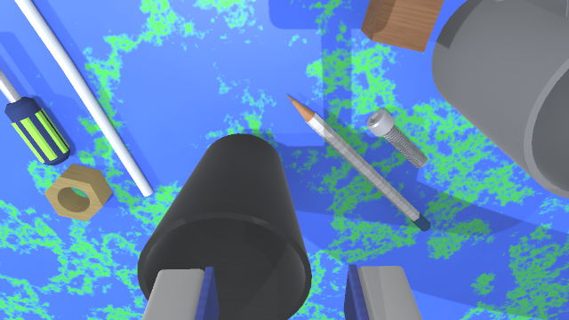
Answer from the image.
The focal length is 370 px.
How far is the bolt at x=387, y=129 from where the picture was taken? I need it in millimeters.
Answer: 226 millimeters
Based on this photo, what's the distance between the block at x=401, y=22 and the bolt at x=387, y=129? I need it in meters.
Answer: 0.065 meters
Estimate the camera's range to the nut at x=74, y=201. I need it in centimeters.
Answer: 25.7 centimeters
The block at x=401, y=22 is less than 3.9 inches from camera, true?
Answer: No
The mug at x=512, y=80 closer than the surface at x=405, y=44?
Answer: Yes
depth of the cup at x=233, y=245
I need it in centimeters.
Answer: 23.3 centimeters
